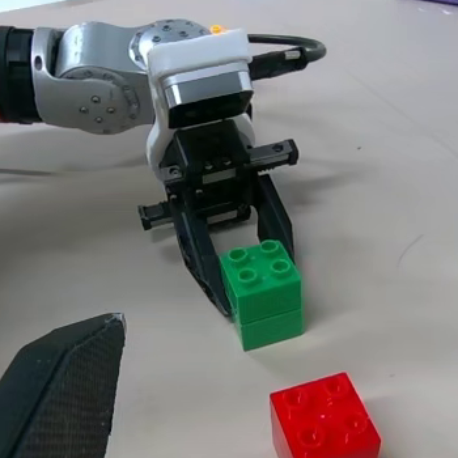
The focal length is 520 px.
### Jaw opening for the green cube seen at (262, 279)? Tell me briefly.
3.1 cm, roughly.

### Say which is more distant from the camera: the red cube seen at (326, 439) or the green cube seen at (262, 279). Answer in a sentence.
That's the green cube.

